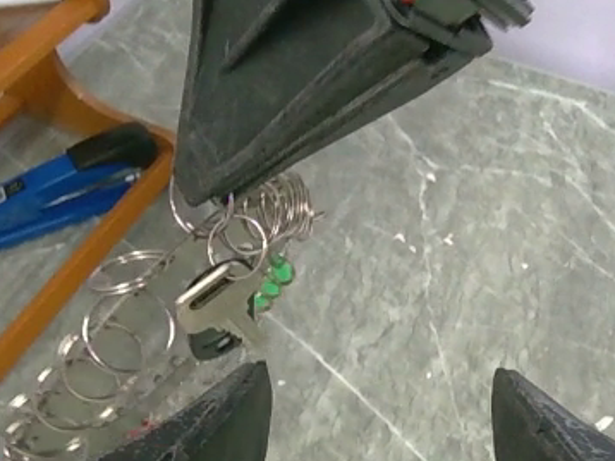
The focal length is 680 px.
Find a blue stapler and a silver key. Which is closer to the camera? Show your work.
Blue stapler: pixel (73, 188), depth ≈ 53.5 cm
Silver key: pixel (213, 305), depth ≈ 18.9 cm
Comparison: 18.9 < 53.5
Closer: silver key
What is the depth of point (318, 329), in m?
0.52
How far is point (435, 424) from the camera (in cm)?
47.9
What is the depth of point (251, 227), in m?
0.19
